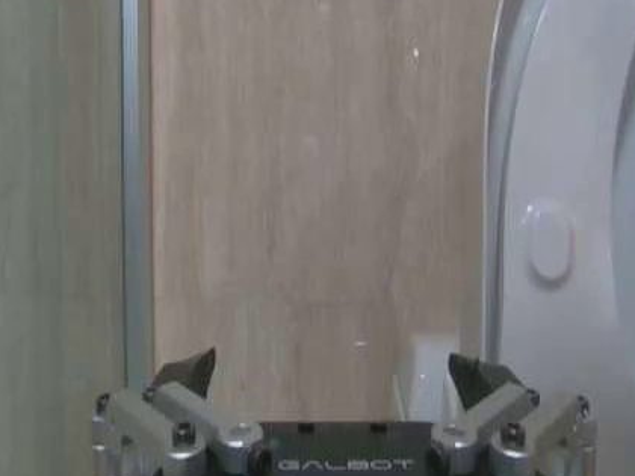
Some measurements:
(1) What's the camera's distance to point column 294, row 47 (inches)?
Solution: About 28.9 inches.
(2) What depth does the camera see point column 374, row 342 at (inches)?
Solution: About 29.2 inches.
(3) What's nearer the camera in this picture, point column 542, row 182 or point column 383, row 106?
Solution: Point column 542, row 182.
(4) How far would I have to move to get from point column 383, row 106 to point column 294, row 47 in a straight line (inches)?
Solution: About 5.9 inches.
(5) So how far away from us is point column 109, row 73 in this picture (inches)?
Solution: About 28.2 inches.
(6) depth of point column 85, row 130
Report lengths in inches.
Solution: About 28.2 inches.
